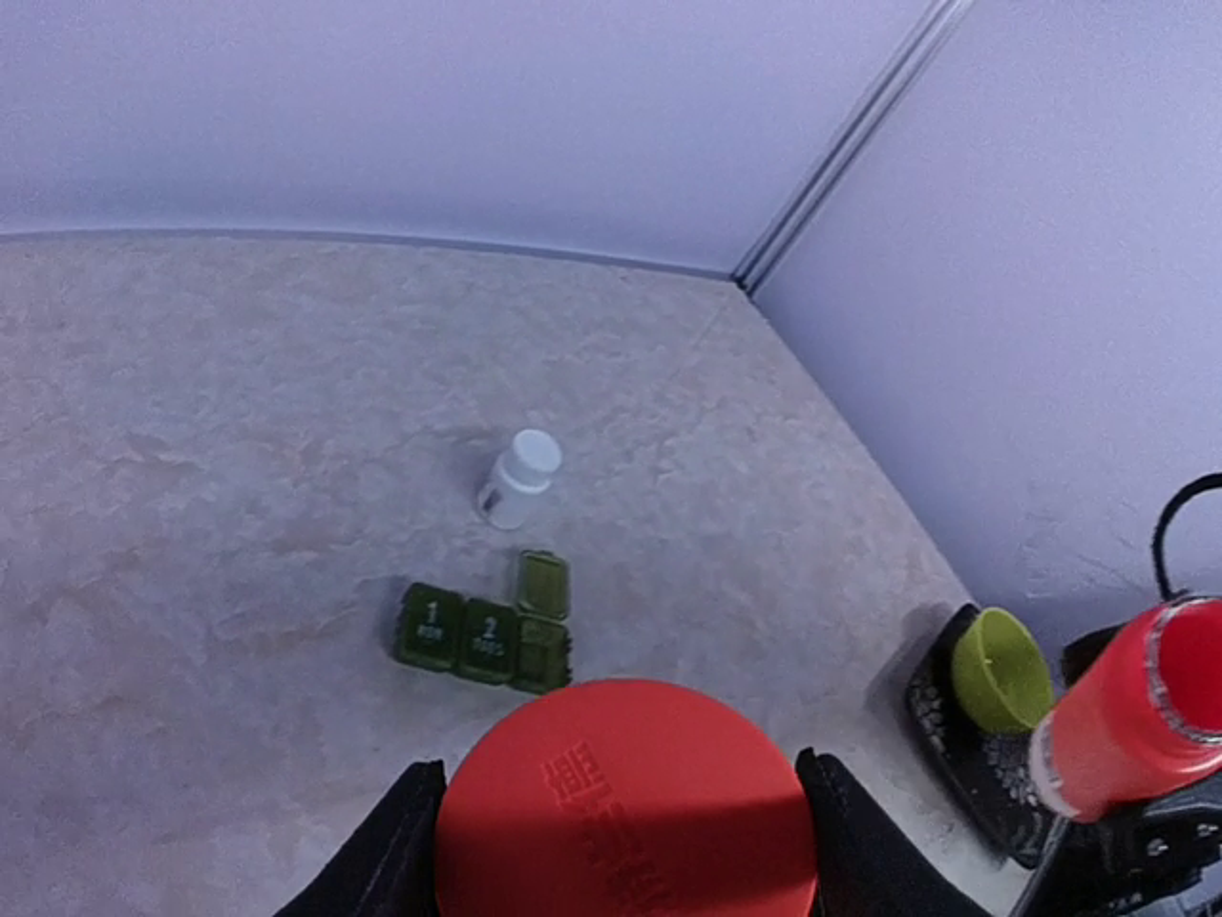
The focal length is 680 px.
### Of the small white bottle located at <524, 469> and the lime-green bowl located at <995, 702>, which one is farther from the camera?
the lime-green bowl

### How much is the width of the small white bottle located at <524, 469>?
about 1.2 inches

